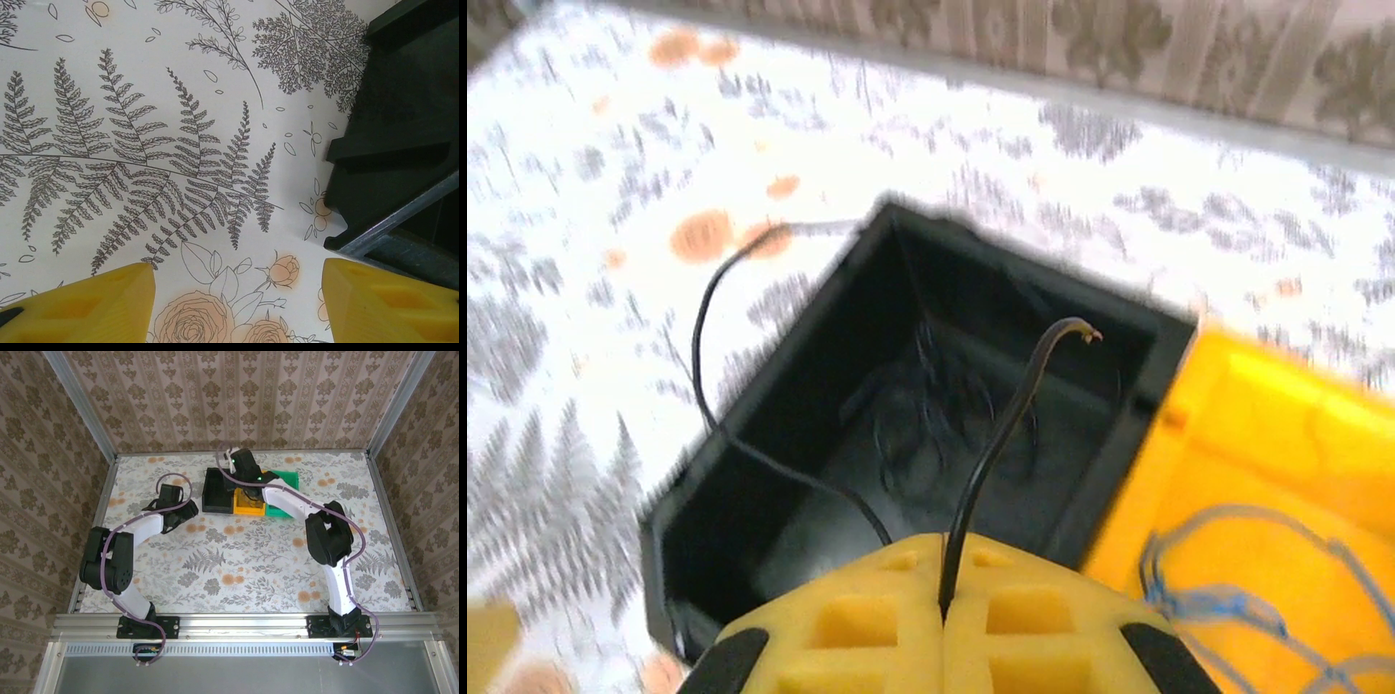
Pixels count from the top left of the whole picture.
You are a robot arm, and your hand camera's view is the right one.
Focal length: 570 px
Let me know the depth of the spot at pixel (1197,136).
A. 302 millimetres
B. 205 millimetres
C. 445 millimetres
A.
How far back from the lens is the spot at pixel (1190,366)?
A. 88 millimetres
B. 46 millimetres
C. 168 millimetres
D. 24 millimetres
C.
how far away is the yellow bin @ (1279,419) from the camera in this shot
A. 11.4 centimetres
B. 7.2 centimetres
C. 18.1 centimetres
C.
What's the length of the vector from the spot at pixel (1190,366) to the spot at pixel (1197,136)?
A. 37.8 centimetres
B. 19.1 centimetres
B.
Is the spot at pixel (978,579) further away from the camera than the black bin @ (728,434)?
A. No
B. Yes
A.
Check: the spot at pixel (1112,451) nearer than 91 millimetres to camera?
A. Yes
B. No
B.
